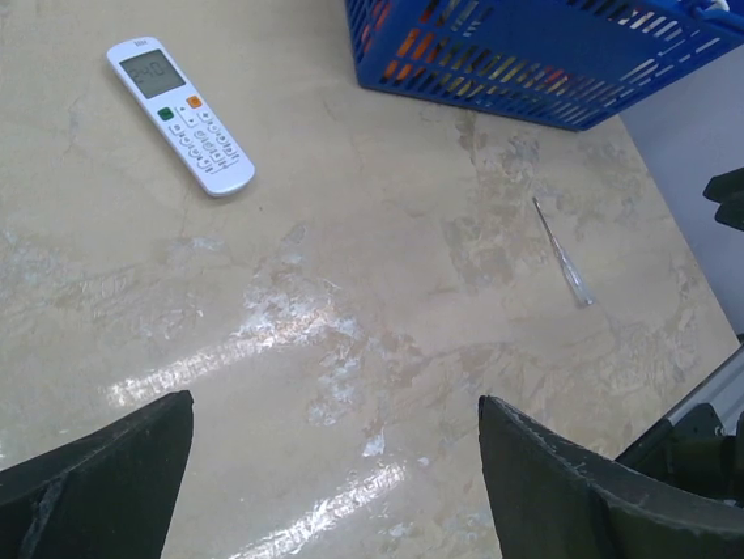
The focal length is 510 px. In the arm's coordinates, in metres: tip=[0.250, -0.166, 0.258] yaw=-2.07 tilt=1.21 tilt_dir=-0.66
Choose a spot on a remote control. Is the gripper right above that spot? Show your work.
Remote control: at (145, 66)
Where the gripper would land: (209, 456)
Gap right in the picture ≈ -0.081 m
Gap up in the picture ≈ 0.293 m
Picture right, in the arm's axes = (cos(yaw), sin(yaw)) = (cos(-2.07), sin(-2.07)) = (-0.479, -0.878)
Picture up, in the arm's axes = (-sin(yaw), cos(yaw)) = (0.878, -0.479)
Move = gap right × picture right + gap up × picture up = -0.081 × (-0.479, -0.878) + 0.293 × (0.878, -0.479) = (0.296, -0.069) m
Target = tip + move = (0.250, -0.166) + (0.296, -0.069) = (0.546, -0.235) m
Length of the move = √(0.296² + (-0.069)²) = 0.304 m
Lined up (within 0.02 m)? 0.304 ≥ 0.02, so no
